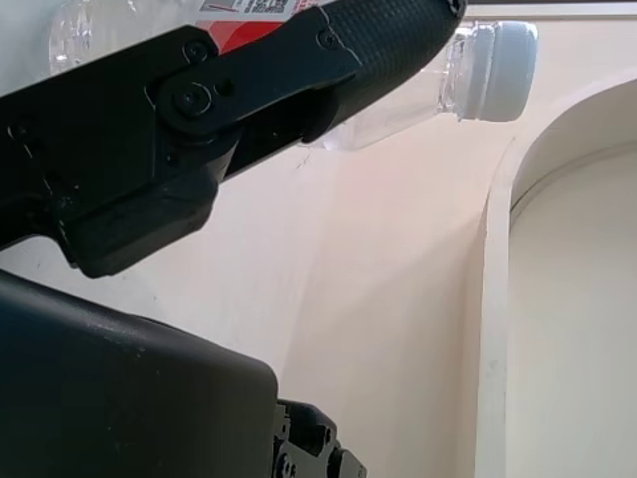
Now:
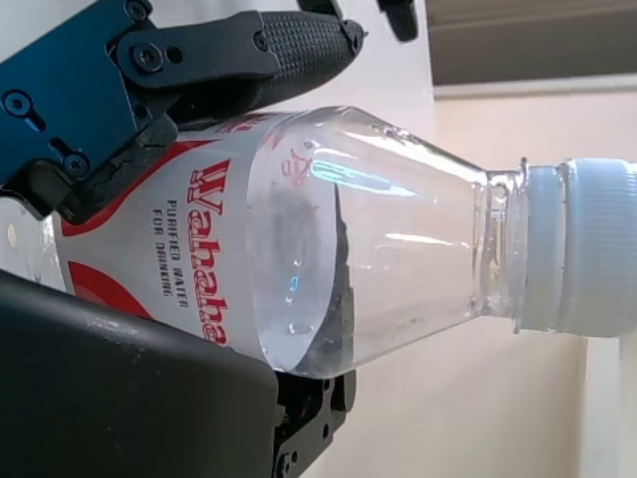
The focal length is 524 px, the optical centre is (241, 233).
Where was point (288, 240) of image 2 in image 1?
out of view
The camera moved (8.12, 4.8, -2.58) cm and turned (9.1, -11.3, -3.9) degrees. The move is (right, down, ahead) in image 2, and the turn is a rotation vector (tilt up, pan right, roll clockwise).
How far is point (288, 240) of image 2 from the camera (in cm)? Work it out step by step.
In image 1: out of view, so can't triangulate
Depth by eye ≈ 9.3 cm
